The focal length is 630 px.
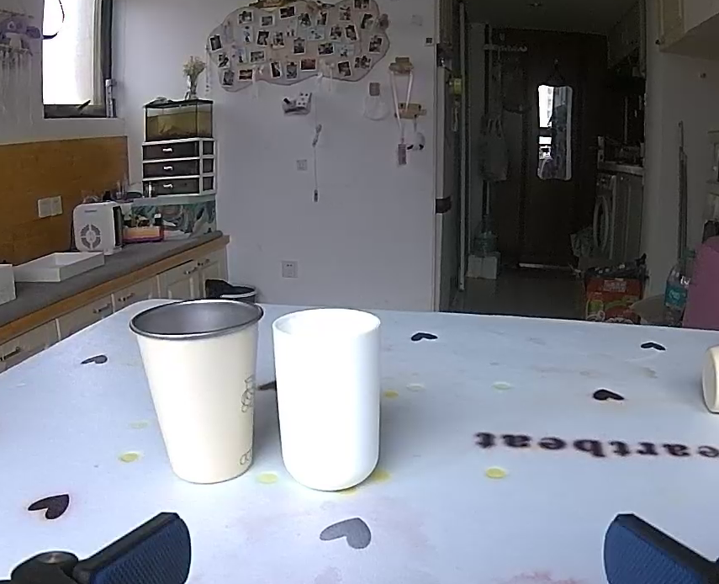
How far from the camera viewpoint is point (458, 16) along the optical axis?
138.19 inches

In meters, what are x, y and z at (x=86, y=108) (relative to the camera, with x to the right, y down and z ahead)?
(-1.357, -0.940, 2.840)

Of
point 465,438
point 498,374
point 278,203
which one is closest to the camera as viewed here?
point 465,438

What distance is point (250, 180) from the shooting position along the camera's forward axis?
9.973 feet

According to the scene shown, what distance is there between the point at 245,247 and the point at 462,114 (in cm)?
145.4

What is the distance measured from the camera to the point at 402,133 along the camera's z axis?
2.832 metres

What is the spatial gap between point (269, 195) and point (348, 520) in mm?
2803

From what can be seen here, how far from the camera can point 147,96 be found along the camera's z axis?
3.048 m

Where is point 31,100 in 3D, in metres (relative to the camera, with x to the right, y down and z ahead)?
(-1.416, -0.864, 2.376)

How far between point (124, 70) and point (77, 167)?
2.218ft

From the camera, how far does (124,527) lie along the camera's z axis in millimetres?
321

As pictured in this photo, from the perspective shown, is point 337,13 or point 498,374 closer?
point 498,374

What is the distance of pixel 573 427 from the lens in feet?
1.430

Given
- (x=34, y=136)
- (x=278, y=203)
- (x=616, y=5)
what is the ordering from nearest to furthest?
(x=34, y=136) < (x=278, y=203) < (x=616, y=5)

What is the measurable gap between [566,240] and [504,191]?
576 mm

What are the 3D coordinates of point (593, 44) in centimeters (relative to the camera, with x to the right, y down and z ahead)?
(166.8, -186.8, 414.9)

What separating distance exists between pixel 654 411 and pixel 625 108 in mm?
3926

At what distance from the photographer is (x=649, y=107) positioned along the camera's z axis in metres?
2.669

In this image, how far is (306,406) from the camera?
0.344 meters

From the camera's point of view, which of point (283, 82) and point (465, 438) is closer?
point (465, 438)

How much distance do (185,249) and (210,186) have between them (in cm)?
51.6

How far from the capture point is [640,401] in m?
0.479

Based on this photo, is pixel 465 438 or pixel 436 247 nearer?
pixel 465 438
